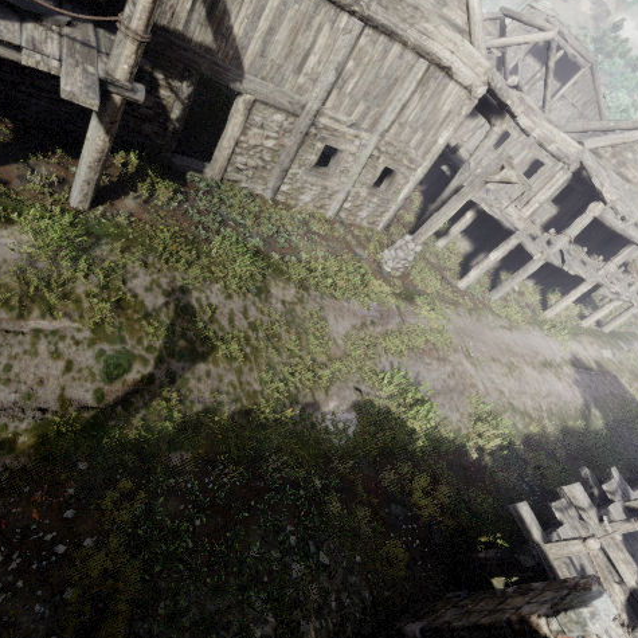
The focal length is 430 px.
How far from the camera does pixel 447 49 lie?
36.2 feet

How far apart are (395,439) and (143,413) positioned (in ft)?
18.0

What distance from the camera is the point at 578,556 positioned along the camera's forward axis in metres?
8.20

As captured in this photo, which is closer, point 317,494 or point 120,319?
point 120,319

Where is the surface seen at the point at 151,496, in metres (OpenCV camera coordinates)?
(-2.36, 2.46, 6.01)

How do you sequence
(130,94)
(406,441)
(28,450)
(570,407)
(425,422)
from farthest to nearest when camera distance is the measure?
(570,407) > (425,422) > (406,441) > (130,94) > (28,450)

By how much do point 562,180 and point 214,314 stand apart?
15504 mm

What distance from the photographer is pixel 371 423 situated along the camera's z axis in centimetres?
941

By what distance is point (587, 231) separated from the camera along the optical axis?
2068 centimetres

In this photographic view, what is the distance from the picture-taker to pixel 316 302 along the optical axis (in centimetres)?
1061

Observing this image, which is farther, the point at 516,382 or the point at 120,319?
the point at 516,382

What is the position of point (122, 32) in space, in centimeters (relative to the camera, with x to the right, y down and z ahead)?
(-300, -438, 611)

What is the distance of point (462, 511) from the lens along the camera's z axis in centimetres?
946

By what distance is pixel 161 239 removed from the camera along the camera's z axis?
8813 mm

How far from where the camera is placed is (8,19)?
5830mm

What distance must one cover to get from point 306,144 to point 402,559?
991cm

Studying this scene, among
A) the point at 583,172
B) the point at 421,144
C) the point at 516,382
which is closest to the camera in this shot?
the point at 421,144

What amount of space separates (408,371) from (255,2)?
9.13m

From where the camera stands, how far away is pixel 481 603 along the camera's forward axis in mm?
6108

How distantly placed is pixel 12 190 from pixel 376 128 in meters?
9.18

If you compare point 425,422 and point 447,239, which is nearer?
point 425,422

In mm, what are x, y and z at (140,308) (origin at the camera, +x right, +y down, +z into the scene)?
(-3208, -204, 7467)

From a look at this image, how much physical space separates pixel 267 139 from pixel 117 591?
9915mm
